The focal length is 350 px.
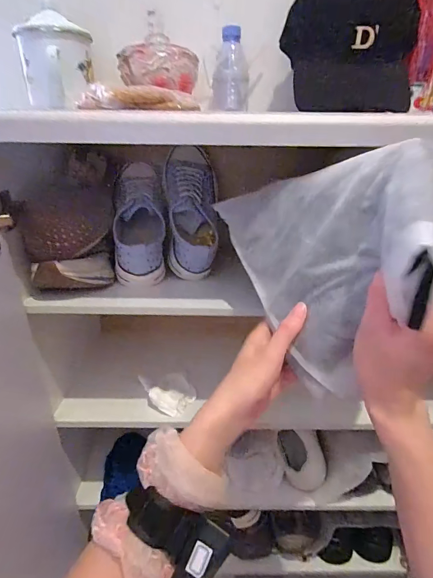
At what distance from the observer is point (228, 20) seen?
60.6cm

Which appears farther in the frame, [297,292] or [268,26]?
[268,26]

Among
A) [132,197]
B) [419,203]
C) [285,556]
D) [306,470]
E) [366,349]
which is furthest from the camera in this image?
[285,556]

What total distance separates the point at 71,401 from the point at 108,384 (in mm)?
72

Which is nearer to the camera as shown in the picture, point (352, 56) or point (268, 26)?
point (352, 56)

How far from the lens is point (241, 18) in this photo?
607mm

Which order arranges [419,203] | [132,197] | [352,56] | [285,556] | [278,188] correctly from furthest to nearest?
1. [285,556]
2. [132,197]
3. [352,56]
4. [278,188]
5. [419,203]

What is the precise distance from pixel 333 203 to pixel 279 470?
570mm

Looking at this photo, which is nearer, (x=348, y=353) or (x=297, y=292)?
(x=348, y=353)

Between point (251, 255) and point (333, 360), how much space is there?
0.159 meters

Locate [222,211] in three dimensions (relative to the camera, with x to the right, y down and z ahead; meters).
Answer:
(0.009, -0.109, 0.488)

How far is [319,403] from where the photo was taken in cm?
71.7

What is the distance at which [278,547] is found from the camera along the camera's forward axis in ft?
2.687

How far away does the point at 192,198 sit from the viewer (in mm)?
568

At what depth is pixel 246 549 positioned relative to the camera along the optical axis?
807 mm

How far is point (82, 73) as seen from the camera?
1.659 ft

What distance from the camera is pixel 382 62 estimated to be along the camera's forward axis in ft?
1.523

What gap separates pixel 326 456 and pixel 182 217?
55.9cm

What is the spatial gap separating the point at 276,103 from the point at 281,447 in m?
0.668

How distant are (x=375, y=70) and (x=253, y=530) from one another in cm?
94.1

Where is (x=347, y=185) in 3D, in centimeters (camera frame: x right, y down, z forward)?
(12.3, -9.6, 32.6)

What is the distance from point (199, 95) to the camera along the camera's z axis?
0.615 metres

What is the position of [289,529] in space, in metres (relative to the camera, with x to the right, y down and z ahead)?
(0.174, 0.573, 0.832)
